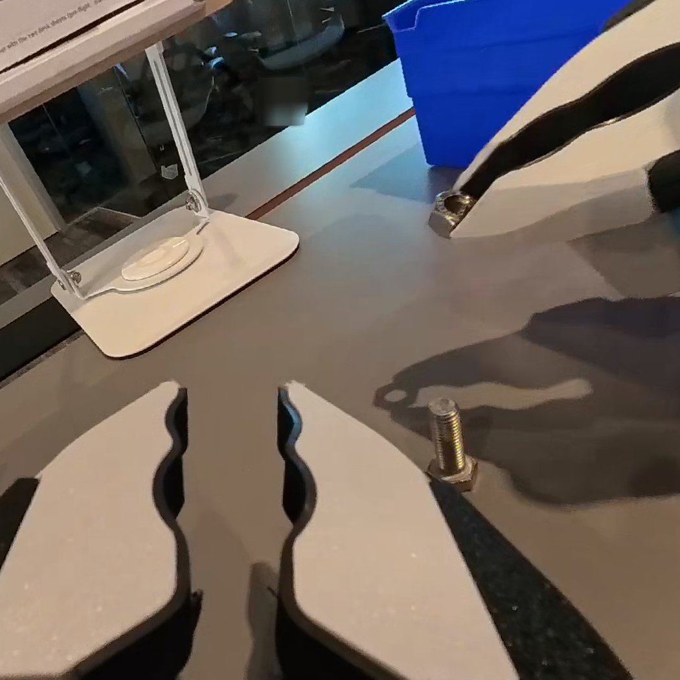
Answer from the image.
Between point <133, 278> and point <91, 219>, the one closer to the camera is point <133, 278>.
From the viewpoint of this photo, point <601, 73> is 7 inches away.
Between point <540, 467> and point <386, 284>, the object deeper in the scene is point <386, 284>.
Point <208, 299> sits 14 inches from the camera.
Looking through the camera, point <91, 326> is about 15 inches away.
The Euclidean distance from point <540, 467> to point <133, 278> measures 13 inches.
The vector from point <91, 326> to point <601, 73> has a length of 13 inches.
